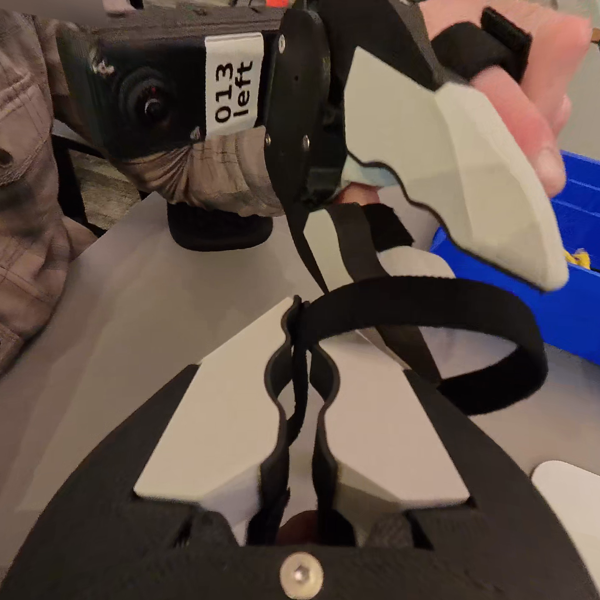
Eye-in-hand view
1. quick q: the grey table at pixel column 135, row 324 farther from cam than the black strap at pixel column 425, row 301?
Yes
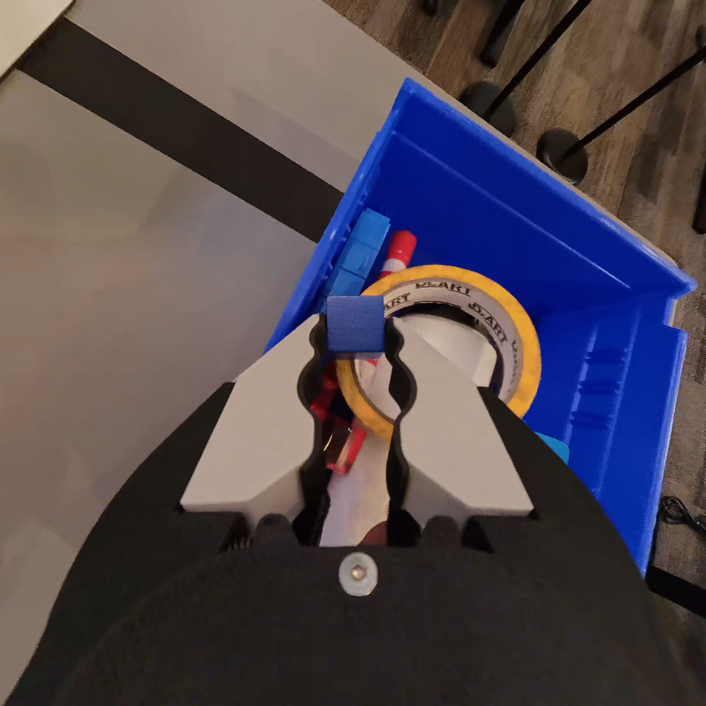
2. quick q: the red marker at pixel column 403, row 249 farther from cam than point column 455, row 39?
No
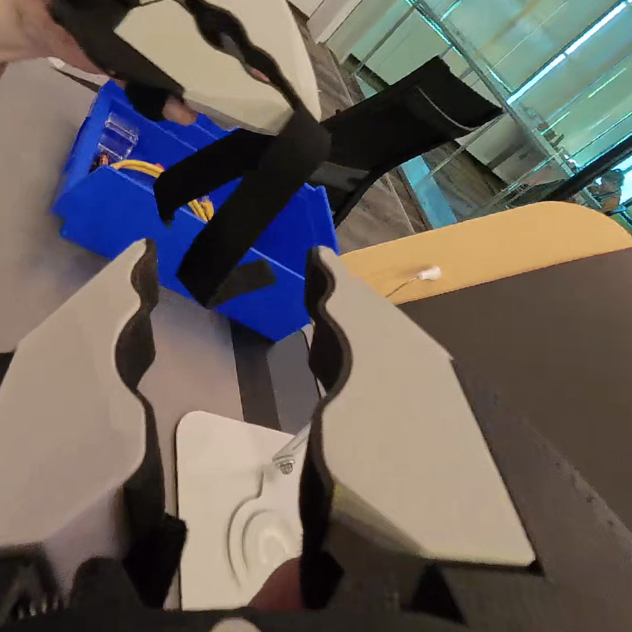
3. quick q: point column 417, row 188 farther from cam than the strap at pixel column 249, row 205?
Yes
